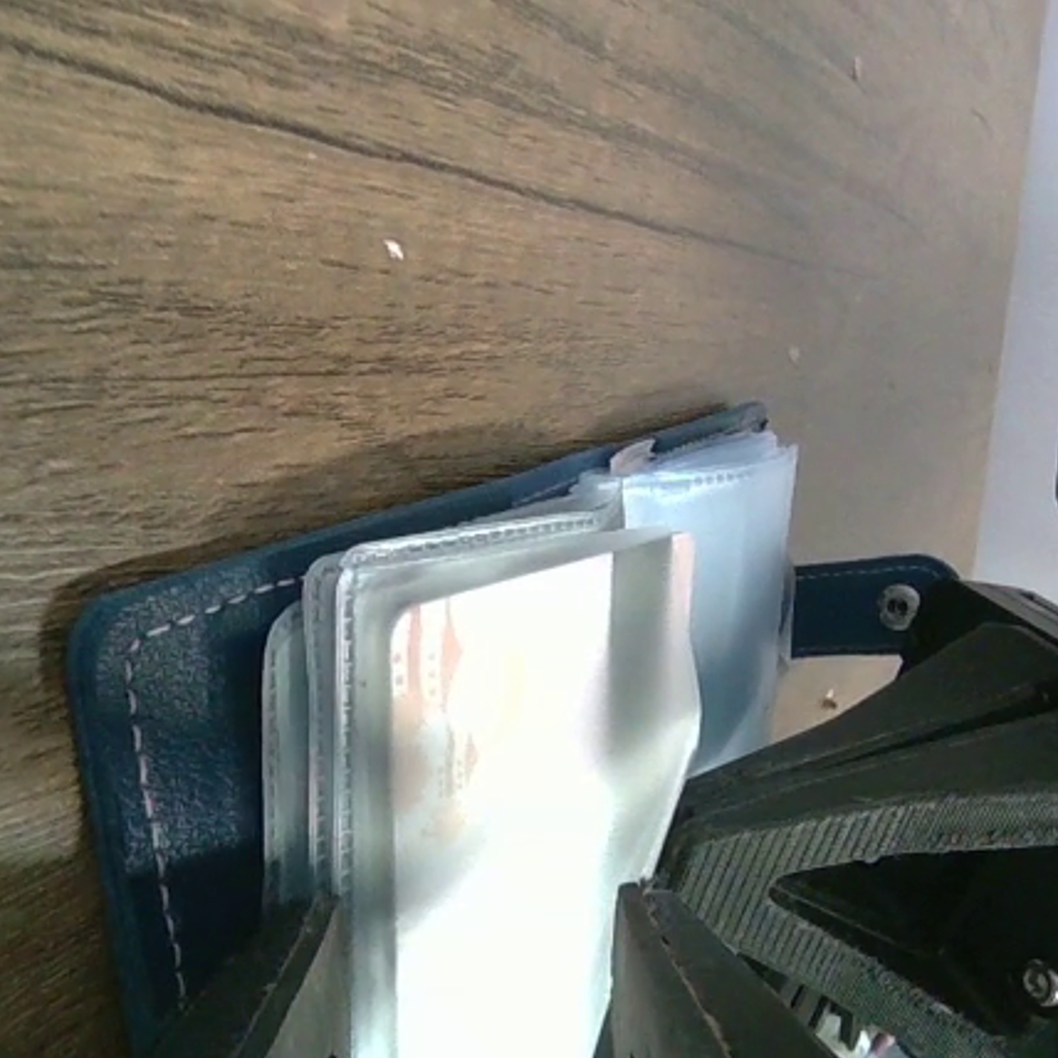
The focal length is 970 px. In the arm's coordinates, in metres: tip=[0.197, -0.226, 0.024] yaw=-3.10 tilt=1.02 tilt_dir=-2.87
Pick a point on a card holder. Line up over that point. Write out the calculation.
Card holder: at (164, 651)
Spot straight below the gripper: (413, 927)
Offset right in the image ≈ -0.022 m
Offset up in the image ≈ 0.034 m
Image right, in the arm's axes = (cos(yaw), sin(yaw)) = (cos(-3.10), sin(-3.10)) = (-0.999, -0.042)
Image up, in the arm's axes = (-sin(yaw), cos(yaw)) = (0.042, -0.999)
Move = offset right × image right + offset up × image up = -0.022 × (-0.999, -0.042) + 0.034 × (0.042, -0.999) = (0.023, -0.033) m
New position = tip + move = (0.197, -0.226) + (0.023, -0.033) = (0.220, -0.259) m
Distance to move = √(0.023² + (-0.033)²) = 0.040 m
Lined up before moving (within 0.02 m)? 0.040 ≥ 0.02, so no
